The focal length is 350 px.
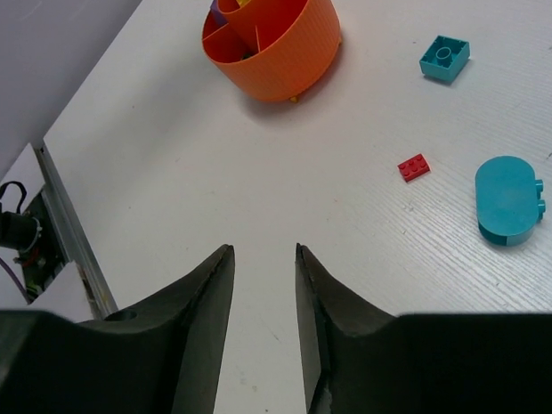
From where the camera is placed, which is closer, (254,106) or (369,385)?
(369,385)

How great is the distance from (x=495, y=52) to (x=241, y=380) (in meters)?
0.400

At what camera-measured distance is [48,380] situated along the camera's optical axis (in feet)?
0.103

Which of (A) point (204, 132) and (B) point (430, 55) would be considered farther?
(A) point (204, 132)

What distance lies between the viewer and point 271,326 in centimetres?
34.9

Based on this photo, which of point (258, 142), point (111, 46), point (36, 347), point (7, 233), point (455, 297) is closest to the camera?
point (36, 347)

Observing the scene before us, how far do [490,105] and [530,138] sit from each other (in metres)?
0.047

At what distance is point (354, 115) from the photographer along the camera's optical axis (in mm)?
383

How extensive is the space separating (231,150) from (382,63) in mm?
211

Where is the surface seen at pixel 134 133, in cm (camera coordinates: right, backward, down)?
(-24.5, -60.7, -12.8)

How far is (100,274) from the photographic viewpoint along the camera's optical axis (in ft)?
1.730

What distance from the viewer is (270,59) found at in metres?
0.364

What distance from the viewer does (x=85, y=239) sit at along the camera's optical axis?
1.903 ft

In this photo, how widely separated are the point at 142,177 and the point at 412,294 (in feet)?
1.417

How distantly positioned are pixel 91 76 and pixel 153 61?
227 mm

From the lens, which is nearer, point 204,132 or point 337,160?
point 337,160

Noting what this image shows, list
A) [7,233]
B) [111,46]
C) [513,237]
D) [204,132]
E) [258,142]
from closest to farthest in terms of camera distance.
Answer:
[513,237] → [258,142] → [204,132] → [7,233] → [111,46]

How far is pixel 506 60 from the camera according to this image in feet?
1.041

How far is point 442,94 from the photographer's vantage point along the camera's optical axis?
338mm

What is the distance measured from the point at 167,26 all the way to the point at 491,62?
1.896 feet

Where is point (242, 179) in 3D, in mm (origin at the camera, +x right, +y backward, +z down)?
(-42, -438, -34)

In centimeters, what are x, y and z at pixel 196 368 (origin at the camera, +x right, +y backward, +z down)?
(-1.7, -7.2, 3.4)

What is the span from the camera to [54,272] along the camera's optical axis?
58.8 centimetres
